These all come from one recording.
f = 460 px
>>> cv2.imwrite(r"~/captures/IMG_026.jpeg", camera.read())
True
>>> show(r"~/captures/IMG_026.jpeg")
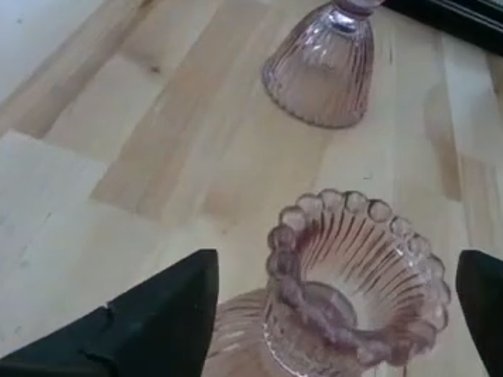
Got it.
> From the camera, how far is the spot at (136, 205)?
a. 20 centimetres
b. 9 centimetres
a
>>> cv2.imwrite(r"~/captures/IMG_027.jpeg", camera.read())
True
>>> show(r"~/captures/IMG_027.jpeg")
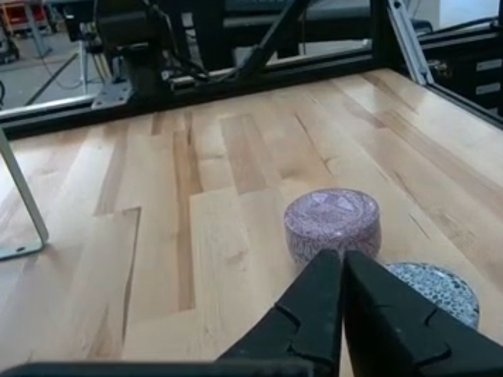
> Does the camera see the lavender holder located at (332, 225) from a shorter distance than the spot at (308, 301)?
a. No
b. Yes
a
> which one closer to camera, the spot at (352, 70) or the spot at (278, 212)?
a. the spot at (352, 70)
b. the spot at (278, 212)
b
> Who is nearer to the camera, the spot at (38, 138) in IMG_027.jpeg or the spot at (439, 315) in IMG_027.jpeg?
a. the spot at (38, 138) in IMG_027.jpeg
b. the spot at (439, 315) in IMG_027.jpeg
b
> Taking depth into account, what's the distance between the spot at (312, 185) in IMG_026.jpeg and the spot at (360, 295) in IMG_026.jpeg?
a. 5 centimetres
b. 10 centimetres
b
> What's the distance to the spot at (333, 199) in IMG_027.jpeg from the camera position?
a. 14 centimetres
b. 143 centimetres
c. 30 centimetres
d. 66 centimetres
c
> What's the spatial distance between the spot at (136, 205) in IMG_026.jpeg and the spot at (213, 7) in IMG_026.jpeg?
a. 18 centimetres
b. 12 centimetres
a
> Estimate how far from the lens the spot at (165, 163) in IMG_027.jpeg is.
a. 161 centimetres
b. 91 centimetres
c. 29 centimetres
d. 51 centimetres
d
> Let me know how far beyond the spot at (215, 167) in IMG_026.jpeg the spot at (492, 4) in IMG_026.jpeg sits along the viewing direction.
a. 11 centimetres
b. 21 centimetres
b
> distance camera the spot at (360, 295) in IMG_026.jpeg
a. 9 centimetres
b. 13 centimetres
b
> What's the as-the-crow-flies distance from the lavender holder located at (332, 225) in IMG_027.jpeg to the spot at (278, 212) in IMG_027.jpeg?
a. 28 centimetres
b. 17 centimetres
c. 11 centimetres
c
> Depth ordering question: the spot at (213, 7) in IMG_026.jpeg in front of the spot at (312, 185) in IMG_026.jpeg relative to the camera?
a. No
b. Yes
a
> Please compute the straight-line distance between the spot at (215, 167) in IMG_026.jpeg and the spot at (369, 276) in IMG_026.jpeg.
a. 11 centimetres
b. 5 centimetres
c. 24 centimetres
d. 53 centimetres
a
